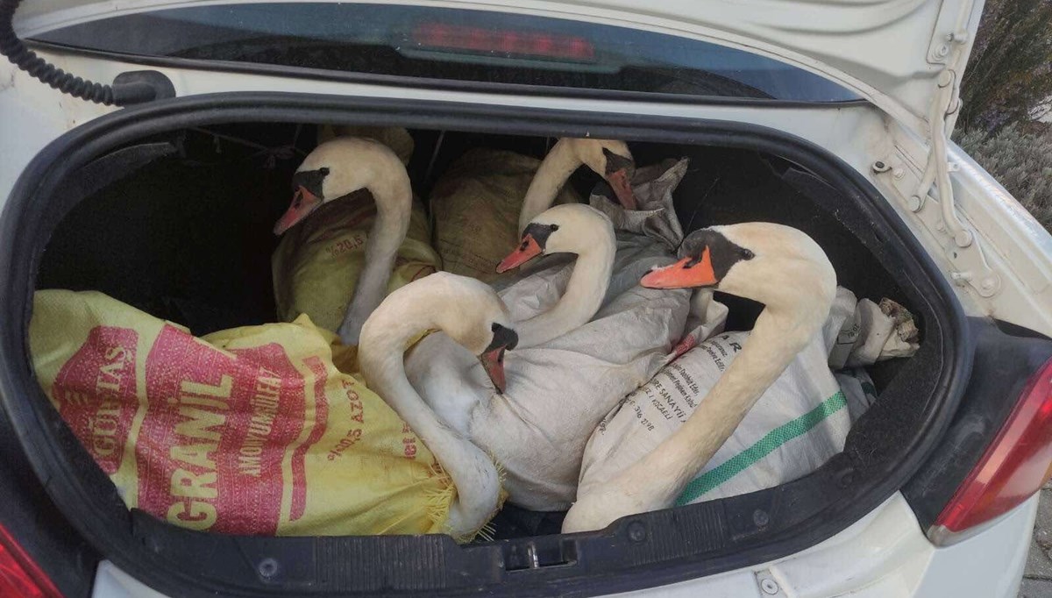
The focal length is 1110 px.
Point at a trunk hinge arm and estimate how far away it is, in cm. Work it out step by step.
Location: (942, 195)
Opposite edges: (938, 74), (980, 295)
Size in the image = sqrt((980 - 938)**2 + (295 - 74)**2) = 225 px
Actual size ~ 26.7 cm
Depth = focal length * actual size / size in the image = 1110 * 26.7 / 225 = 131.7 cm
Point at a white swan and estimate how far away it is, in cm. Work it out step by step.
Location: (752, 370)
Opposite edges: (600, 528), (799, 231)
Size in the image = sqrt((799 - 600)**2 + (528 - 231)**2) = 358 px
Actual size ~ 40.6 cm
Depth = focal length * actual size / size in the image = 1110 * 40.6 / 358 = 125.9 cm
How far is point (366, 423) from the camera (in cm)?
132.8
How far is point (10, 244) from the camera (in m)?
1.014
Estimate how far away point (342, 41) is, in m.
1.233
